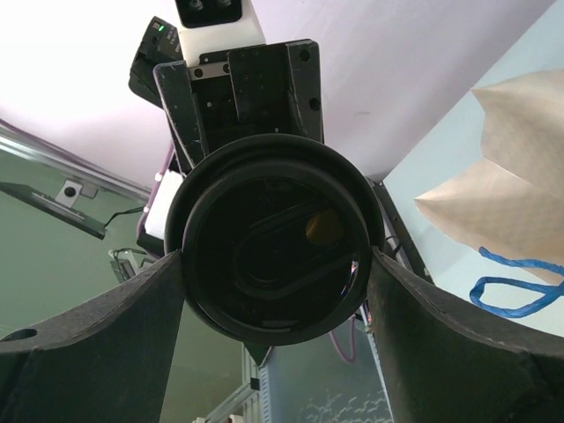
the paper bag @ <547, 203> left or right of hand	Right.
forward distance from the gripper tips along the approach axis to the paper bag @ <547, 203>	6.3in.
